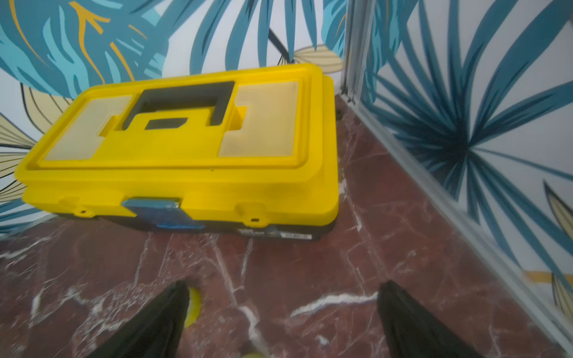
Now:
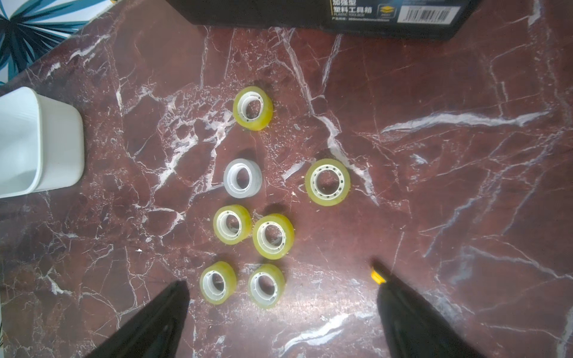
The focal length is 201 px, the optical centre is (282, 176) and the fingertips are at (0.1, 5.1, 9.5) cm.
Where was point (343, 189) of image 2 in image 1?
out of view
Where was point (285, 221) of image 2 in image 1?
out of view
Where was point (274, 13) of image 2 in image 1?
[199, 230]
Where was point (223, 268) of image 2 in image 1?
out of view
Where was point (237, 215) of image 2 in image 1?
out of view
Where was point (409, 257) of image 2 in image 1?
out of view
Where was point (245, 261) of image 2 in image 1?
out of view
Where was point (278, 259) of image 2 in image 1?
out of view
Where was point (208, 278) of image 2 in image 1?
out of view
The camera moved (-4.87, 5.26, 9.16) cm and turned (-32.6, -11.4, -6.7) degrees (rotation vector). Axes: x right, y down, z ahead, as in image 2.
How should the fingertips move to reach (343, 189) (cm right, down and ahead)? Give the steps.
Same point in image 1: out of view, so can't triangulate
Estimated depth ≈ 21.2 cm
Right of the camera = (x - centre x) * depth / focal length = (343 - 282) * 21.2 / 201 = 6.4 cm
Down from the camera = (y - centre y) * depth / focal length = (189 - 176) * 21.2 / 201 = 1.4 cm
Offset = (right, down, depth) - fingertips = (6.4, 1.4, 21.2) - (0.1, 5.1, 9.5) = (6.3, -3.7, 11.7) cm
Would the fingertips close on that exact spot? no
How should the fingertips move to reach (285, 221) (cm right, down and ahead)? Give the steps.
Same point in image 1: out of view, so can't triangulate
Estimated depth ≈ 23.7 cm
Right of the camera ≈ 0.4 cm
Down from the camera ≈ 5.0 cm
Offset = (right, down, depth) - fingertips = (0.4, 5.0, 23.7) - (0.1, 5.1, 9.5) = (0.3, -0.1, 14.2) cm
Would the fingertips close on that exact spot? no
